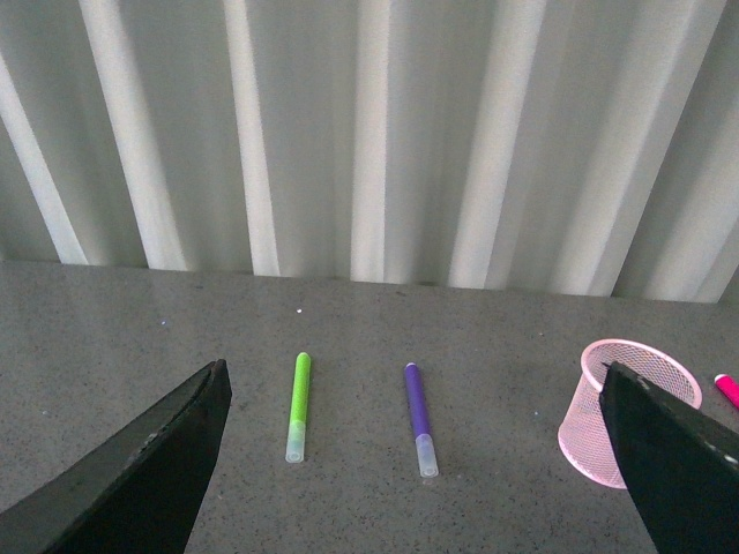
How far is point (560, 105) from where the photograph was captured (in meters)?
0.557

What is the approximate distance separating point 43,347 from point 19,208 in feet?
0.887

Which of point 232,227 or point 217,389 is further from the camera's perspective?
point 232,227

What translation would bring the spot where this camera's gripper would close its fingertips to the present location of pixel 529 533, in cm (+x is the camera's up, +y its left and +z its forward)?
(-17.5, -11.7, 25.8)

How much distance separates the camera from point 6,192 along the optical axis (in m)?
0.651

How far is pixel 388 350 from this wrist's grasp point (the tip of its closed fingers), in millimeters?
447

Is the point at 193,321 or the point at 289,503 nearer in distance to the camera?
the point at 289,503

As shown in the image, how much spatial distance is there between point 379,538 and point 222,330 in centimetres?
31.5

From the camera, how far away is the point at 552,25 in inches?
19.20

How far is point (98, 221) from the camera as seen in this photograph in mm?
668

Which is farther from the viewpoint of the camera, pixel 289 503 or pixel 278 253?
pixel 278 253

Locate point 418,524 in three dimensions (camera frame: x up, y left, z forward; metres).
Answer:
(-0.190, -0.039, 0.362)

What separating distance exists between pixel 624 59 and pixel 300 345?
0.495m

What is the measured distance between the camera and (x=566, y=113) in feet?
1.856

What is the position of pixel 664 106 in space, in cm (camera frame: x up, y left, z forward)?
(20.2, -33.6, 51.9)

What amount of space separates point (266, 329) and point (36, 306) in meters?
0.307

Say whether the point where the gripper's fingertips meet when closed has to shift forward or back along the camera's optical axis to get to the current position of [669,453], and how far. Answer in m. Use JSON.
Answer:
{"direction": "back", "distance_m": 0.022}

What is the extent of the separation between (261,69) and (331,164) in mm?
152

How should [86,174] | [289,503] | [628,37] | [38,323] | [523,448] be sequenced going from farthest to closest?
1. [86,174]
2. [38,323]
3. [628,37]
4. [523,448]
5. [289,503]

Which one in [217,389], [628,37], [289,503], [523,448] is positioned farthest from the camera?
[628,37]

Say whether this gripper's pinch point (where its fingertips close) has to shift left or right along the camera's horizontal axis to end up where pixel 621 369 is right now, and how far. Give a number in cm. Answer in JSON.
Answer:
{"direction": "right", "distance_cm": 4.5}

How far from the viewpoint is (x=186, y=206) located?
25.31 inches

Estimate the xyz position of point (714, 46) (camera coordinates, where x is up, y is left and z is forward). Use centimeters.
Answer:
(27.1, -39.4, 52.3)

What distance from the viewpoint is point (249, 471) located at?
39.5 cm

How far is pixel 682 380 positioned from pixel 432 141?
38.0 cm

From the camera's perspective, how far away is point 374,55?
1.685 feet

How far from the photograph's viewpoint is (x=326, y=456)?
414 millimetres
